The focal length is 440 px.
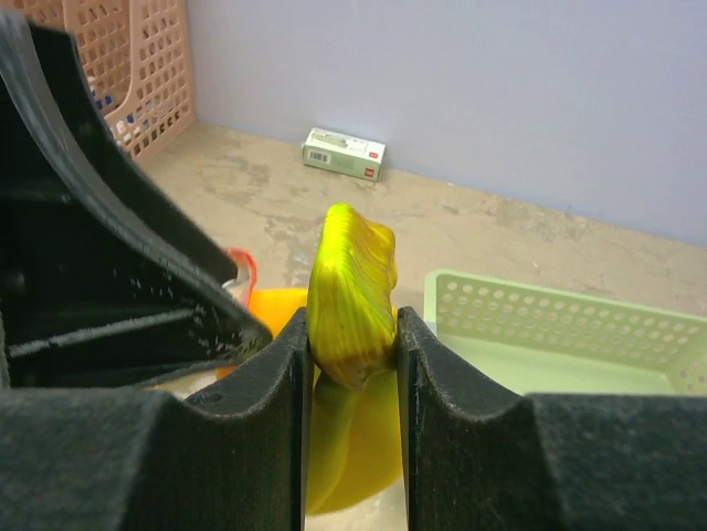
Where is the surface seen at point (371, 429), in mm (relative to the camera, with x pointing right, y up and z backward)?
(3, -50, -138)

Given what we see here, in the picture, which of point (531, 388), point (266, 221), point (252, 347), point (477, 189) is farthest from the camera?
point (477, 189)

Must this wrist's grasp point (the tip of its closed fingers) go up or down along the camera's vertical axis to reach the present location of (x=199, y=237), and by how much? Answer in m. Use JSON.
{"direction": "up", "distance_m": 0.031}

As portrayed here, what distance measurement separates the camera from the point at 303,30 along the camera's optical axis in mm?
570

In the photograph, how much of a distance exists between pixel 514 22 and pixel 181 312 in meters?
0.55

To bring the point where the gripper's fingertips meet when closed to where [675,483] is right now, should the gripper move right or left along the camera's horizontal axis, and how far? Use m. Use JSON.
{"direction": "right", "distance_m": 0.023}

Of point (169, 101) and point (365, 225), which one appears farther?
point (169, 101)

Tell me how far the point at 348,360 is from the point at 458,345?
0.34 meters

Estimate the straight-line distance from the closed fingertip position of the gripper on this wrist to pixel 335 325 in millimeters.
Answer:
37

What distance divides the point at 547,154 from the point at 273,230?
1.299 ft

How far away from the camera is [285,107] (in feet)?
2.11

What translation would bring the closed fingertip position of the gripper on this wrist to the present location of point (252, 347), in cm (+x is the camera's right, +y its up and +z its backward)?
(-3.8, -1.1, -0.5)

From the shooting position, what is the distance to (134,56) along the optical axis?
1.640ft

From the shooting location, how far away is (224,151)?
630 mm

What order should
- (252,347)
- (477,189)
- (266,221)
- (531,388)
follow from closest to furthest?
(252,347) → (531,388) → (266,221) → (477,189)

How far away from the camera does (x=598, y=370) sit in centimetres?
44.4

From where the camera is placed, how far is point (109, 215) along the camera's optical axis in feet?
0.36

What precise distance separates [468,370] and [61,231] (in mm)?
107

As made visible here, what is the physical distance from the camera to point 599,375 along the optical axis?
44.0 centimetres

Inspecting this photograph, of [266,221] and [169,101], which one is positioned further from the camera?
[169,101]

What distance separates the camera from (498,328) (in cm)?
43.4

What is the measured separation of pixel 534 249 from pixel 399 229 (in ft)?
0.60

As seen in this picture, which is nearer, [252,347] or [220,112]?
[252,347]

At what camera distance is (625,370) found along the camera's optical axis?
449 millimetres

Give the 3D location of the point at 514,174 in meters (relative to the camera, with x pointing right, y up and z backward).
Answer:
(0.226, 0.143, -0.638)

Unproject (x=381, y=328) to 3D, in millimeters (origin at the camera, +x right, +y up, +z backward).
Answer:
(5, -15, -115)

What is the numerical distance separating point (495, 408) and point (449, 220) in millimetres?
542
